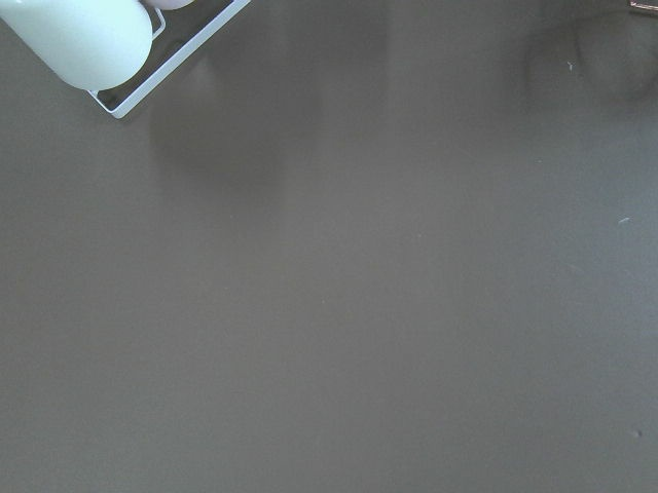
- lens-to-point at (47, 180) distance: 40.2cm
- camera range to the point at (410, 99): 40.3cm
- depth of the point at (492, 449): 37.2cm
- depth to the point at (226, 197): 39.7cm
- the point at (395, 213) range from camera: 39.3cm
